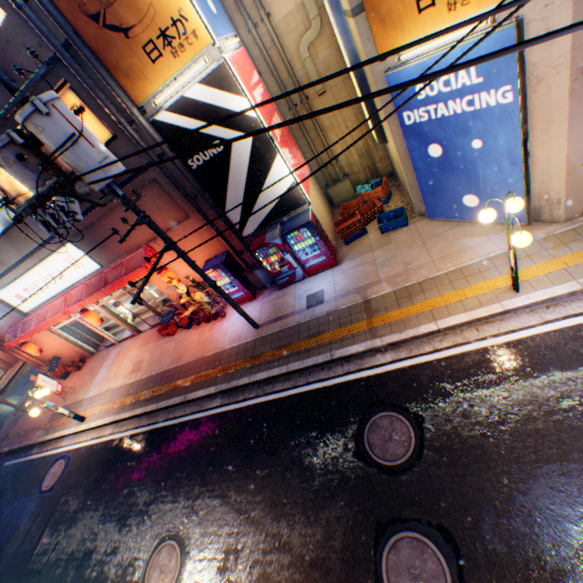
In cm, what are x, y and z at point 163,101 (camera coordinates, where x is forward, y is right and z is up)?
(767, -337, 500)

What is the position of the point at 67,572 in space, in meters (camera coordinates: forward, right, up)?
(8.12, -6.23, -7.83)

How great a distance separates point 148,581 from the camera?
266 inches

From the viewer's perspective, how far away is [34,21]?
21.4ft

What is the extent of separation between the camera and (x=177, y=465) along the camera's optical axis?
857cm

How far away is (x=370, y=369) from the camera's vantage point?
7324mm

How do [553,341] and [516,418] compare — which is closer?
[516,418]

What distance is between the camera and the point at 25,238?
36.4 feet

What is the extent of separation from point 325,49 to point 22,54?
8467mm

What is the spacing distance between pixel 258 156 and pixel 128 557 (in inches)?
443

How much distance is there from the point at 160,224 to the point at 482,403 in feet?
36.1

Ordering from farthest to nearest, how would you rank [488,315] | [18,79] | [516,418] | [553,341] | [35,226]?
[35,226], [18,79], [488,315], [553,341], [516,418]

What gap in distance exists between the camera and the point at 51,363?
16.9 m

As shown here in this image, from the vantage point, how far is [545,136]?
5871mm

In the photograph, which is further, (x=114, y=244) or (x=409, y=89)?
(x=114, y=244)

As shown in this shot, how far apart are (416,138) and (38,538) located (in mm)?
16834

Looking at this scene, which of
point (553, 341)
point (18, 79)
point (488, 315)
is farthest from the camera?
point (18, 79)

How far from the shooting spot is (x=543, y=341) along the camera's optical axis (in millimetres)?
5762

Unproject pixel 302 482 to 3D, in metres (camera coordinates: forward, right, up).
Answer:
(6.41, 0.25, -4.19)

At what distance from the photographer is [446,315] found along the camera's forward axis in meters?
6.95

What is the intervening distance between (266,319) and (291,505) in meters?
5.65

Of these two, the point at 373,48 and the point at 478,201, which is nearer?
the point at 373,48

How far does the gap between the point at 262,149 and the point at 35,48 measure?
5884 mm
